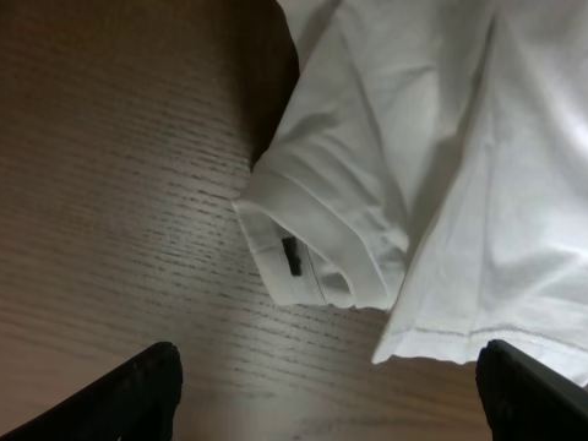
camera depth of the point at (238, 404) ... 0.219 m
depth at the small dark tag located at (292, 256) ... 0.170 m
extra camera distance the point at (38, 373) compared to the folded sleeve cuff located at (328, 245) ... 0.045 m
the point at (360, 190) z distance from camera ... 0.162 m
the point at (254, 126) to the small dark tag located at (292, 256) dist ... 0.055 m
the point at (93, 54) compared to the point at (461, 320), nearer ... the point at (93, 54)
